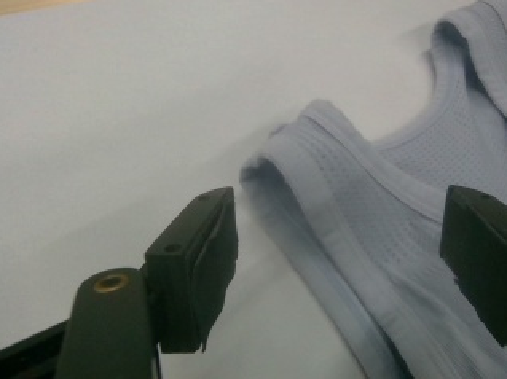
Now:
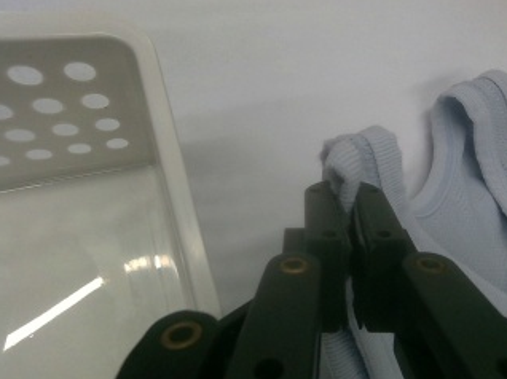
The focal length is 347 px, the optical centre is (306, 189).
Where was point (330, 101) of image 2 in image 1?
[100, 157]
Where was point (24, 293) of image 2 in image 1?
out of view
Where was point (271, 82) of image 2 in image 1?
[2, 157]
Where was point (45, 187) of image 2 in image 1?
out of view
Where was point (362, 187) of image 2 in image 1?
moved
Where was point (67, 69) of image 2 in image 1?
out of view
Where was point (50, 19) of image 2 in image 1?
out of view
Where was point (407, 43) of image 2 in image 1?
[209, 59]
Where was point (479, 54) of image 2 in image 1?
[307, 48]
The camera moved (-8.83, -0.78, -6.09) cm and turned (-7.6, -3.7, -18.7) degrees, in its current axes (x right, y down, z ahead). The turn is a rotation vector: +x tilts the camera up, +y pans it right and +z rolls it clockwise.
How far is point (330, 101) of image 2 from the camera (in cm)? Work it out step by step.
Match in image 1: (100, 157)
Lens distortion: small
With the camera's turn undone = (100, 157) rotated by (7.6, 3.7, 18.7) degrees = (151, 51)
Disparity in x = 151 - 330 = -179 px
Pixels from centre = 151 - 306 = -155 px
Depth = (focal length · move right - pixels from centre · move ahead) / disparity = (347 · (-8.83) - (-155) · (-6.09)) / (-179) = (-3064.01 - 943.95) / (-179) = -4007.96 / (-179) = 22.4 cm
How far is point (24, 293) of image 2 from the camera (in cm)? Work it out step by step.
Match in image 1: out of view, so can't triangulate
Depth by eye ≈ 14.6 cm
